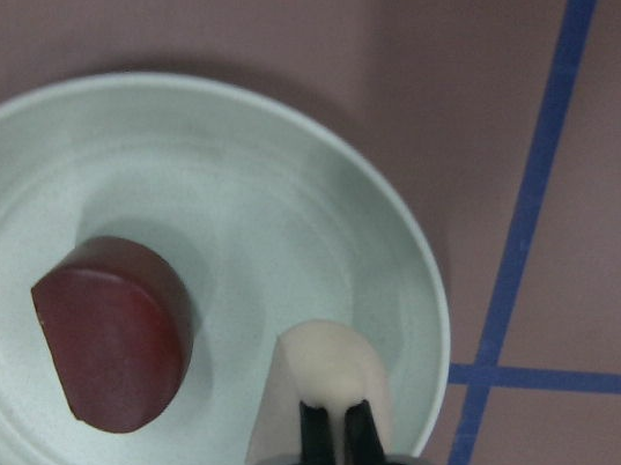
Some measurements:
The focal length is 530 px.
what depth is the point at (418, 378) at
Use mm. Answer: 201 mm
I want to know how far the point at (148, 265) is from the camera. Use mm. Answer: 173 mm
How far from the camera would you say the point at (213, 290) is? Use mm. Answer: 200 mm
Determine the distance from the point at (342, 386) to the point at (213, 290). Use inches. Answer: 2.5 in
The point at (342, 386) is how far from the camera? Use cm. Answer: 16.4 cm
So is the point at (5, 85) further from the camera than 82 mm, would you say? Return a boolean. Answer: True
